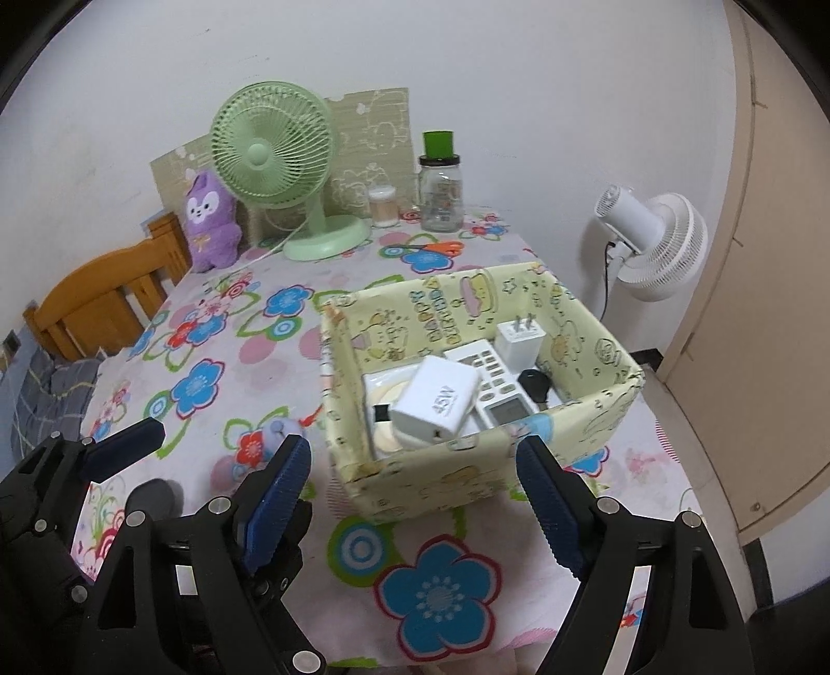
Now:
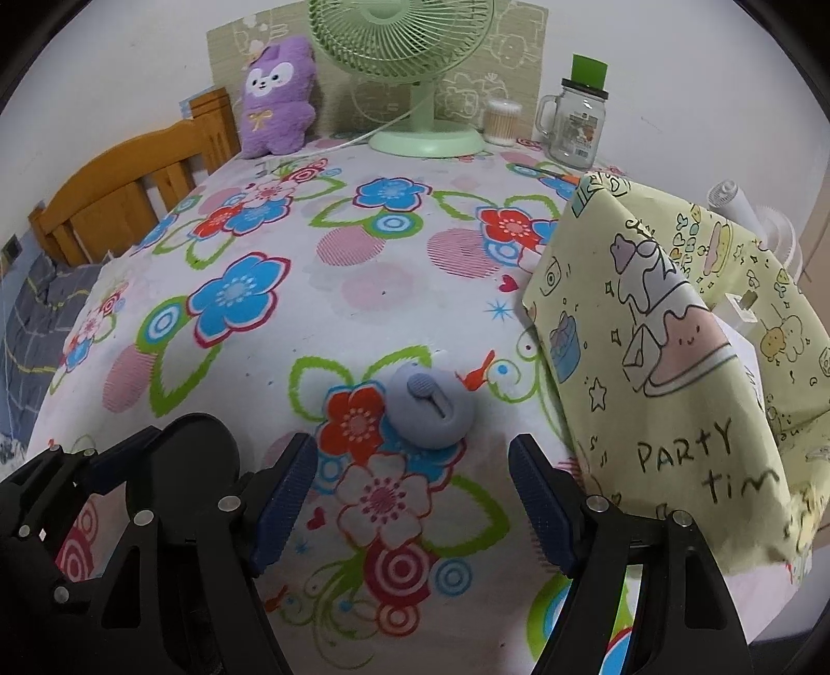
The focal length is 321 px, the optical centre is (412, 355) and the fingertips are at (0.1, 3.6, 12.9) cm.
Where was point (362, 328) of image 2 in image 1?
[258, 400]
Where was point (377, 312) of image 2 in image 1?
[266, 390]
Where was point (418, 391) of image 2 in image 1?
[274, 429]
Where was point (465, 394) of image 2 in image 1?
[297, 429]
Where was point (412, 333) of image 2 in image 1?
[281, 399]
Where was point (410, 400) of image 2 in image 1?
[271, 433]
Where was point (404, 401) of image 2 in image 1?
[269, 434]
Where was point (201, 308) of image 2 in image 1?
[178, 397]
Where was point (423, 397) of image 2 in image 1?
[277, 431]
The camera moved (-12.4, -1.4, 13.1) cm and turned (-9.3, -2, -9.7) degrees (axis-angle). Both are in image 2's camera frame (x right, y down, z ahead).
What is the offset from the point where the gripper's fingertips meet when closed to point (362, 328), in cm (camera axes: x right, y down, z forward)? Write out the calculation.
Match in image 1: (258, 400)
Lens distortion: too large to triangulate
Depth: about 18.2 cm
Right of the camera = (x - centre x) * depth / focal length = (362 - 412) * 18.2 / 321 = -2.8 cm
Down from the camera = (y - centre y) * depth / focal length = (328 - 355) * 18.2 / 321 = -1.5 cm
From the fingertips = (right, down, depth) - fingertips = (-2.8, -1.5, 18.2) - (0.1, 3.6, 12.9) = (-2.9, -5.1, 5.3) cm
Would the fingertips close on that exact spot? no
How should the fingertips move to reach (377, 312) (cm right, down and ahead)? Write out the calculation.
Match in image 1: (266, 390)
Lens distortion: too large to triangulate
Depth: about 18.9 cm
Right of the camera = (x - centre x) * depth / focal length = (377 - 412) * 18.9 / 321 = -2.1 cm
Down from the camera = (y - centre y) * depth / focal length = (312 - 355) * 18.9 / 321 = -2.5 cm
From the fingertips = (right, down, depth) - fingertips = (-2.1, -2.5, 18.9) - (0.1, 3.6, 12.9) = (-2.2, -6.1, 6.0) cm
Would the fingertips close on that exact spot? no
